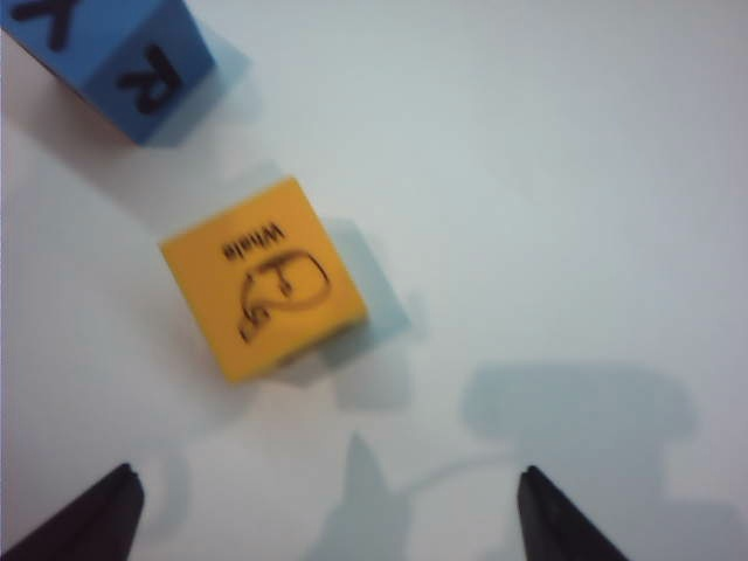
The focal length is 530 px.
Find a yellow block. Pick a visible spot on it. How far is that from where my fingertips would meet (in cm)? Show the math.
Where the fingertips would meet: at (331, 485), depth ≈ 9.6 cm
Yellow block: at (265, 283), depth ≈ 17.0 cm
Ahead = object depth - fingertip depth = 17.0 - 9.6 = 7.4 cm
Right of the fingertips ≈ -2.8 cm
Down from the fingertips ≈ -3.6 cm
Straight-line distance = √(ahead² + right² + down²) = √(7.4² + (-2.8)² + (-3.6)²) = 8.7 cm
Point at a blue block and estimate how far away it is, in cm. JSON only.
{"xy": [133, 55], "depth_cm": 19.1}
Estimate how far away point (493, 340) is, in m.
0.217
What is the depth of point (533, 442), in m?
0.211
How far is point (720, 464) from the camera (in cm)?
21.0
